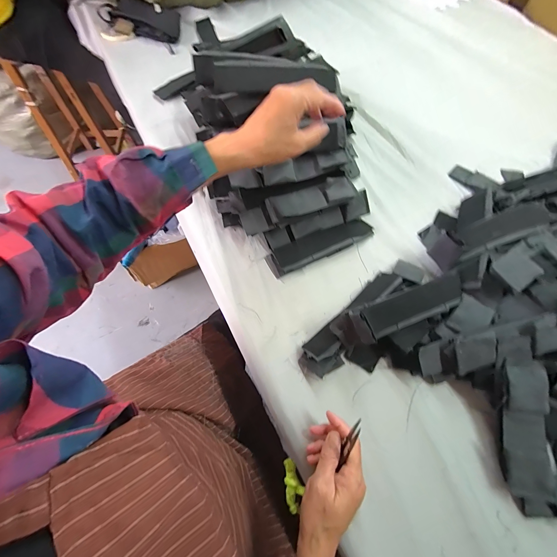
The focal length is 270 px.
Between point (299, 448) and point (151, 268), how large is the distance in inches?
37.38

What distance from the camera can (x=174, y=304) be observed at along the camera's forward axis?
3.898 ft

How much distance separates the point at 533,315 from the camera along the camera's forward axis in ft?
1.22

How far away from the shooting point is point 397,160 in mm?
589

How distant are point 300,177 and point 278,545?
0.52 metres

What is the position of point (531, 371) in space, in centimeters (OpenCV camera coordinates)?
(31.9, 11.7, 34.6)

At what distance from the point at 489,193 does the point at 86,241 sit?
0.58 metres

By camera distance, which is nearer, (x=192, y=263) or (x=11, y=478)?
(x=11, y=478)

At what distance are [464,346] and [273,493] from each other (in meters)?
0.35

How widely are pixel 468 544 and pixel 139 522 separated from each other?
0.37 meters

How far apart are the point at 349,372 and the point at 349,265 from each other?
0.18 m

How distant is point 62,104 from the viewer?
134.3 centimetres

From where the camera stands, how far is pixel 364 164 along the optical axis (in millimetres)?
573

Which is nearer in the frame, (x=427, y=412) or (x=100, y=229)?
(x=100, y=229)

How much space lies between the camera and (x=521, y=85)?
0.74 m

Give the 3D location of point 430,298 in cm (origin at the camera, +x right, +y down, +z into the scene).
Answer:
(21.4, 2.8, 38.5)

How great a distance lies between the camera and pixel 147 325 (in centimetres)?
113.8

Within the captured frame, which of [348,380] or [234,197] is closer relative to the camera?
[348,380]

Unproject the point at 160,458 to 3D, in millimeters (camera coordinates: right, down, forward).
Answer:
(-101, 153, 234)

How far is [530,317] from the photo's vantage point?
371 mm

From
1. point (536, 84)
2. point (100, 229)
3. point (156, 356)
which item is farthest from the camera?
point (536, 84)

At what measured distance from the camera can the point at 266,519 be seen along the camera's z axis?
372mm

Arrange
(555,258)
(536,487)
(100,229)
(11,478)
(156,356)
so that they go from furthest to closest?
(156,356), (555,258), (536,487), (100,229), (11,478)
